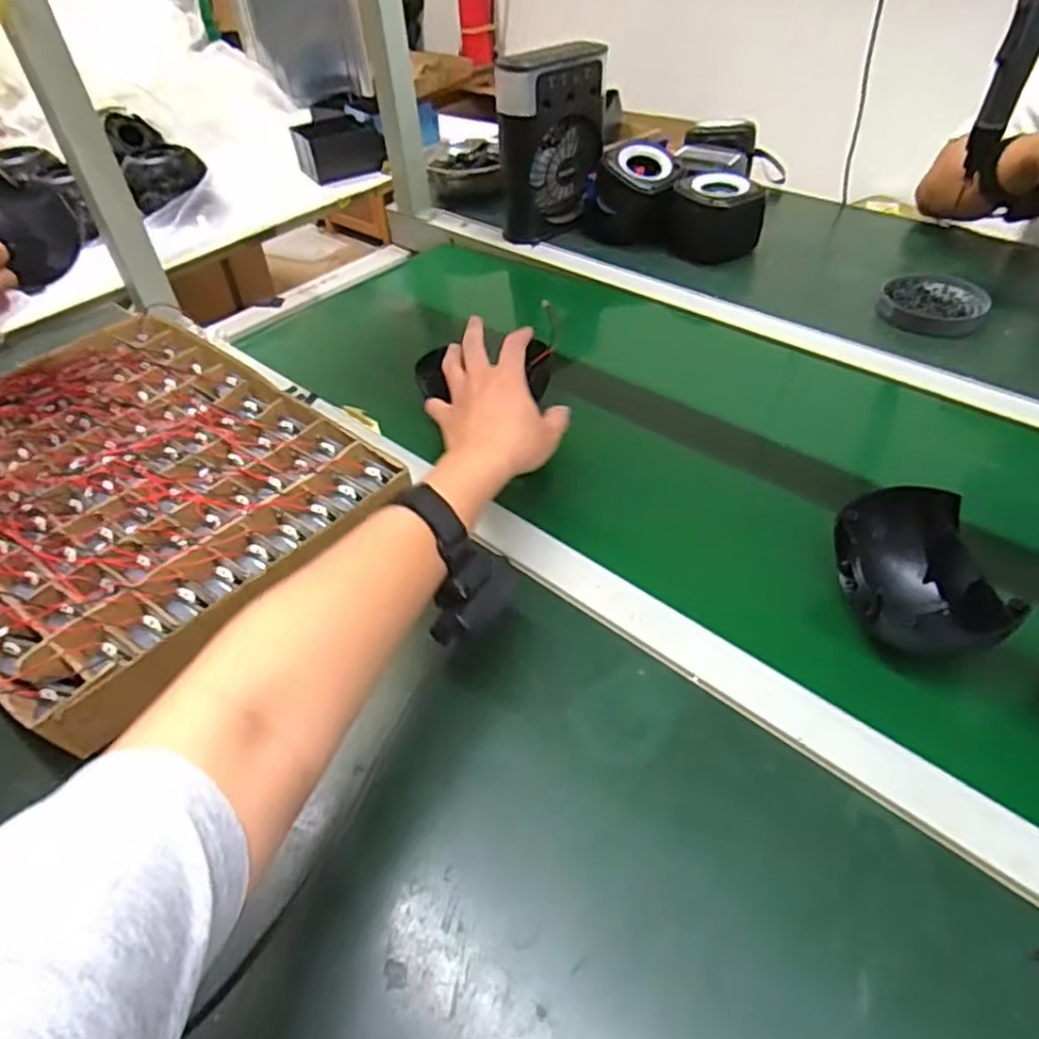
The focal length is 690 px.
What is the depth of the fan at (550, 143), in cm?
98.0
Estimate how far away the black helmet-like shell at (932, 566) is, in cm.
49.1
